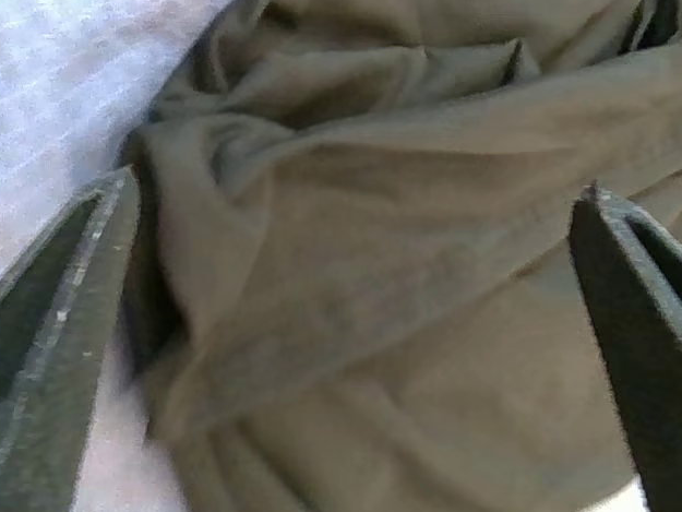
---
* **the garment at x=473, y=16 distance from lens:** 11 in
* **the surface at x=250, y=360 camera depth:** 10 in
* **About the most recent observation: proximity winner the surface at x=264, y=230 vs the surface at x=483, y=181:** the surface at x=264, y=230
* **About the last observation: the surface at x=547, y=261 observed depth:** 14 in
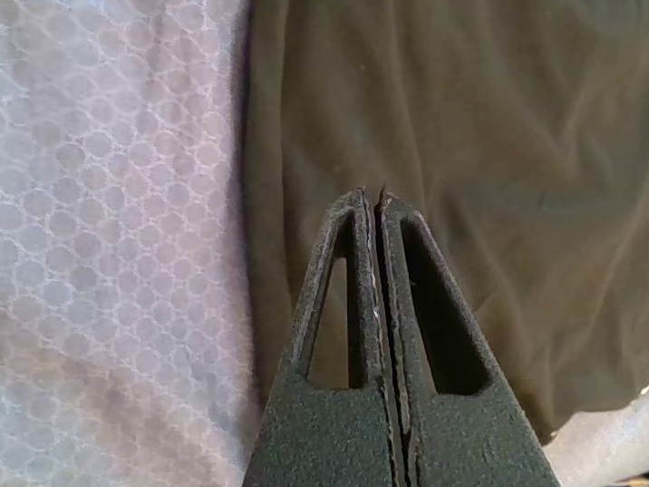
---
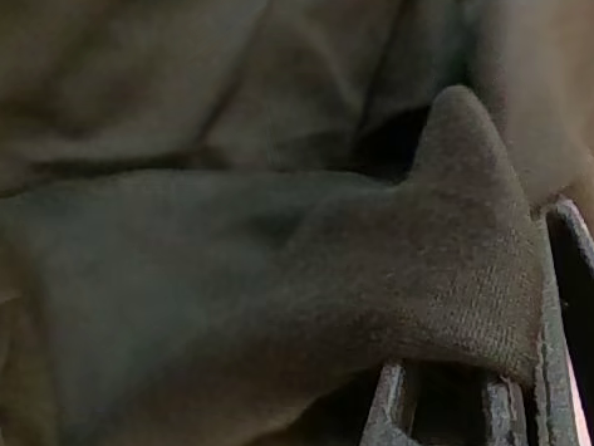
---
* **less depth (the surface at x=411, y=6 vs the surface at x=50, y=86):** the surface at x=50, y=86
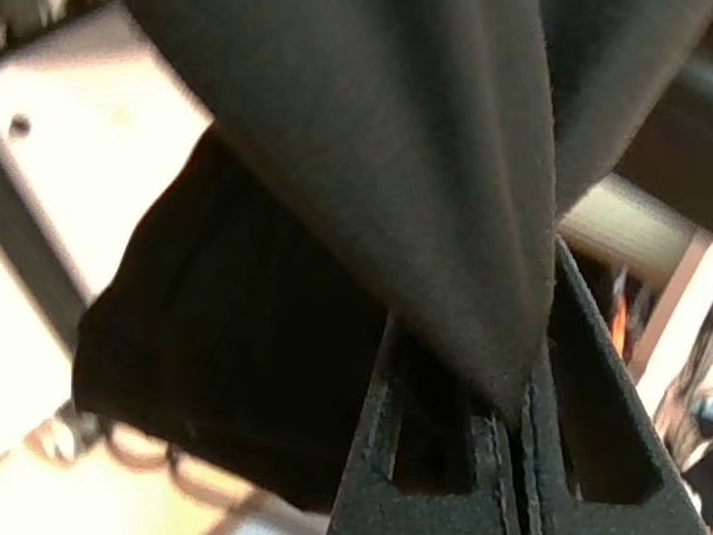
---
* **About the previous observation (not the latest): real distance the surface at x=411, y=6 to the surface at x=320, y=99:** 2 in
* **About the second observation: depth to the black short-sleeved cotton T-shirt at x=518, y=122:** 9 in
